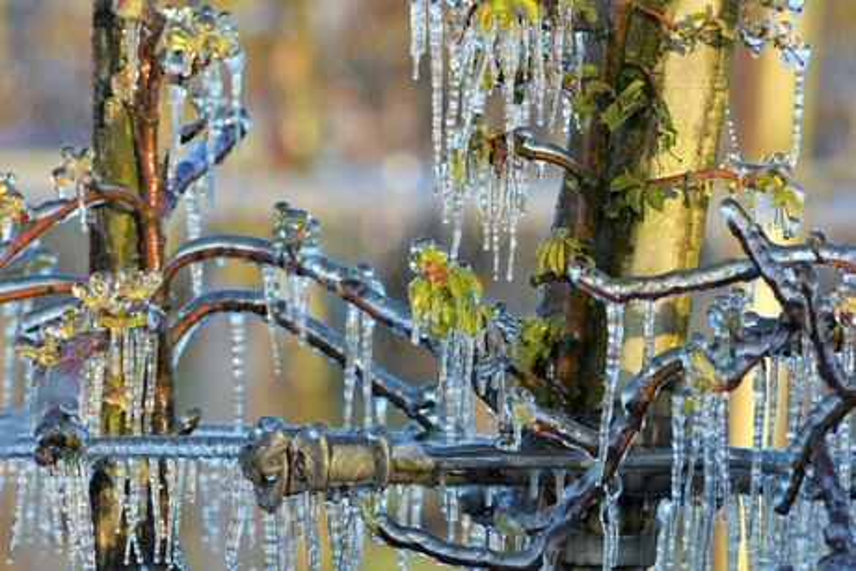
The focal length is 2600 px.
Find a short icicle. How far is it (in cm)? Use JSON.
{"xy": [609, 378], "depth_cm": 137.2}
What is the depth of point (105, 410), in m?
1.70
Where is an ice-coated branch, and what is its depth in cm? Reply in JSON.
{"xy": [313, 341], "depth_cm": 166.6}
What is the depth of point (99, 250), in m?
1.76
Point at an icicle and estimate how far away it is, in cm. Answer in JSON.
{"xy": [756, 464], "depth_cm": 135.2}
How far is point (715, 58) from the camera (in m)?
1.44
